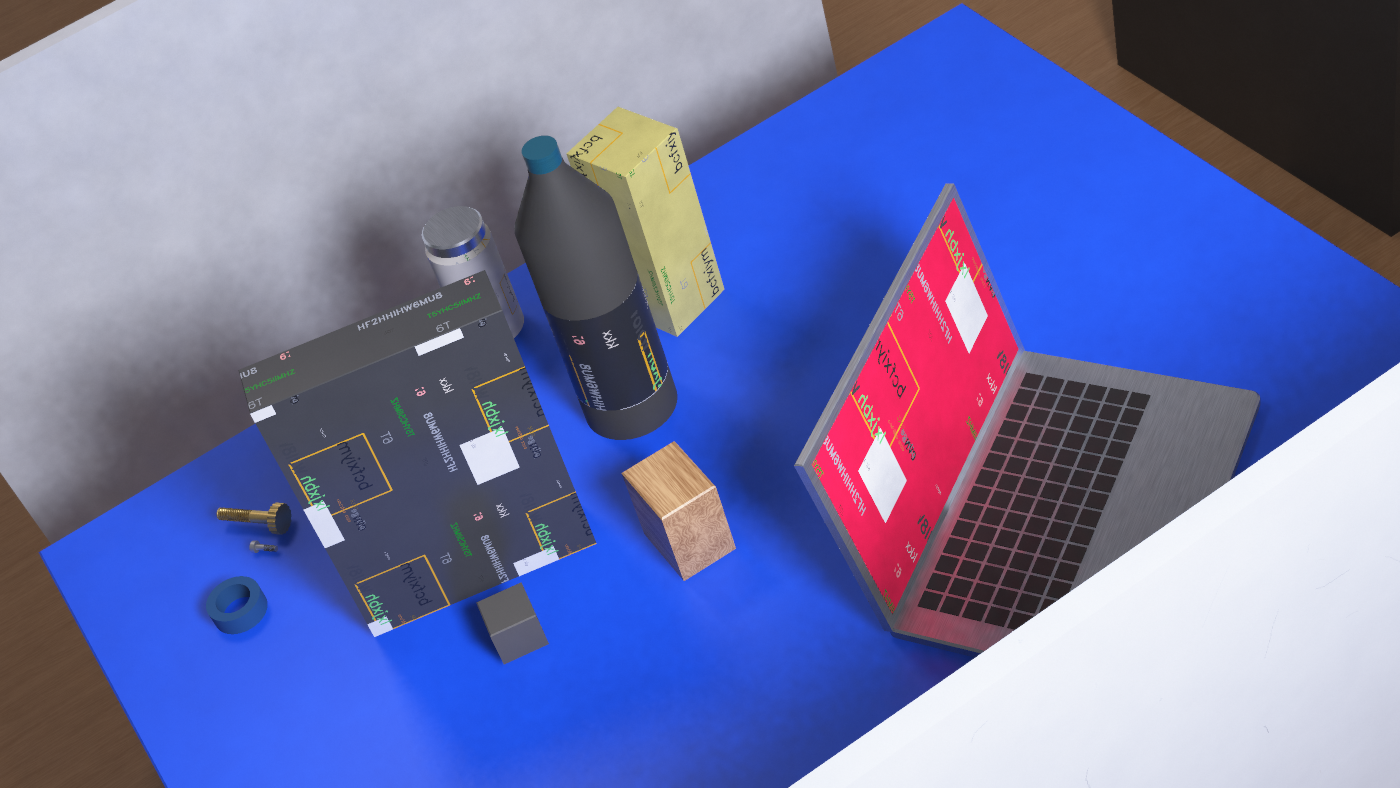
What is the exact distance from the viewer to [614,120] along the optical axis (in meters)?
1.839

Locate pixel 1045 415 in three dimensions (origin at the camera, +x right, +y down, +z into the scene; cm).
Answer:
(29.5, 1.8, 174.0)

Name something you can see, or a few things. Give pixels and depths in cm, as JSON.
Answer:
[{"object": "bottle", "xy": [592, 297], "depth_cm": 172.1}, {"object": "box", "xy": [420, 453], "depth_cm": 163.3}]

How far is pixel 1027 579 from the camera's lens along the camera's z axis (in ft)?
5.339

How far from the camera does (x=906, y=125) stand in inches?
81.21

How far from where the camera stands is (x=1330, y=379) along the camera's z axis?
1.715m

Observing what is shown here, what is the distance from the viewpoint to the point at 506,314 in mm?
1944

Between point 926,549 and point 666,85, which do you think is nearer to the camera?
point 926,549

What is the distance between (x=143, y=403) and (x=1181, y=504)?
1.212 m

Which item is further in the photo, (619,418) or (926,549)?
(619,418)

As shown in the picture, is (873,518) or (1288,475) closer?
(1288,475)

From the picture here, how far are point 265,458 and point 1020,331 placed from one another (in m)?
0.718

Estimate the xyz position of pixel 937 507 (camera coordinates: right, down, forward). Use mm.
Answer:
(196, 93, 1677)

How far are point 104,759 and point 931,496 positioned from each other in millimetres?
1355

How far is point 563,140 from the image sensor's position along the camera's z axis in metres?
2.422

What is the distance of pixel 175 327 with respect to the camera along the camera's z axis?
2.267m

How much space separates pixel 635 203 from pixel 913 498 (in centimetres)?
37.8

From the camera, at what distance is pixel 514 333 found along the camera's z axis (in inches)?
77.27
